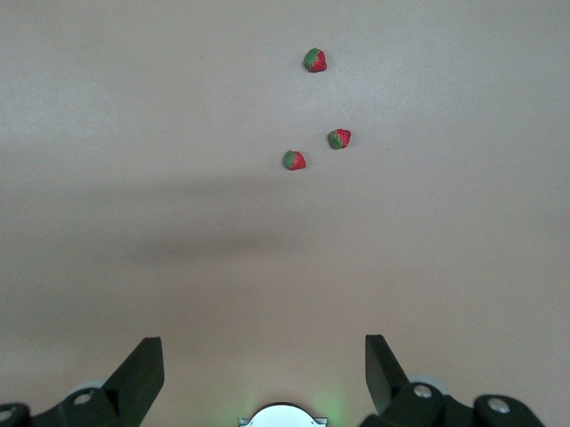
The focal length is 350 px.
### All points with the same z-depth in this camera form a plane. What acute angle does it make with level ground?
14°

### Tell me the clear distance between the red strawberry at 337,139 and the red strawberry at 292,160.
0.05m

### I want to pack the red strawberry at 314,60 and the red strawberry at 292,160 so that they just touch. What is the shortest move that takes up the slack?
0.13m

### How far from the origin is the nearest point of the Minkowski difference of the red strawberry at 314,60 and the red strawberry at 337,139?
0.09m

